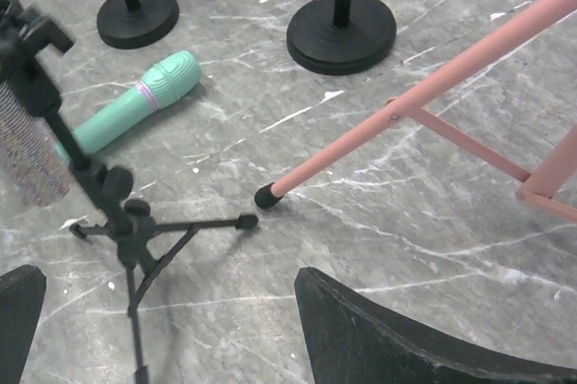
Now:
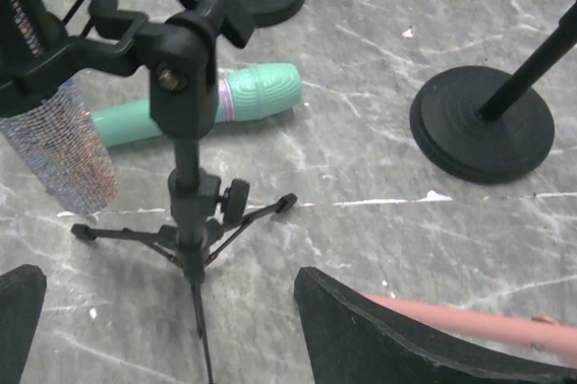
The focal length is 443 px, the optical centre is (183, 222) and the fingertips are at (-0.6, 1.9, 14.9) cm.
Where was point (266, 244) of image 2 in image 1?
[221, 180]
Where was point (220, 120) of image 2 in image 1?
[150, 112]
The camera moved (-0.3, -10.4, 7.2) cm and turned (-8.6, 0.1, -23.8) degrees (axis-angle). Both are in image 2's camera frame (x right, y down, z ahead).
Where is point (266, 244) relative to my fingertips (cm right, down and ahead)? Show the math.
Same point in image 1: (221, 180)
Lens distortion: small
Corrected for the turn = (221, 180) rotated by (8.6, -0.1, 23.8) degrees = (249, 133)
Shift in y = 133 - 244 = -111 px
Pixels from centre = 133 - 222 = -89 px
Depth = (focal length × move down - pixels from centre × move ahead) / shift = (443 × (-10.4) - (-89) × 7.2) / (-111) = (-4607.2 - (-640.8)) / (-111) = -3966.4 / (-111) = 35.7 cm
Right of the camera = (x - centre x) × depth / focal length = (266 - 183) × 35.7 / 443 = 6.7 cm
Down from the camera = (y - centre y) × depth / focal length = (244 - 222) × 35.7 / 443 = 1.8 cm
Offset = (right, down, depth) - fingertips = (6.7, 1.8, 35.7) - (-0.6, 1.9, 14.9) = (7.3, -0.1, 20.8) cm
Is that point where the fingertips would close? no
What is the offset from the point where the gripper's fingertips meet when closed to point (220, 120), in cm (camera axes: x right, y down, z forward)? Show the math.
Same point in image 1: (150, 112)
Lens distortion: small
Corrected for the turn = (150, 112) rotated by (8.6, -0.1, 23.8) degrees = (211, 36)
Shift in y = 36 - 120 = -84 px
Pixels from centre = 36 - 222 = -186 px
Depth = (focal length × move down - pixels from centre × move ahead) / shift = (443 × (-10.4) - (-186) × 7.2) / (-84) = (-4607.2 - (-1339.2)) / (-84) = -3268 / (-84) = 38.9 cm
Right of the camera = (x - centre x) × depth / focal length = (220 - 183) × 38.9 / 443 = 3.2 cm
Down from the camera = (y - centre y) × depth / focal length = (120 - 222) × 38.9 / 443 = -9.0 cm
Offset = (right, down, depth) - fingertips = (3.2, -9.0, 38.9) - (-0.6, 1.9, 14.9) = (3.8, -10.9, 24.0) cm
Is that point where the fingertips would close? no
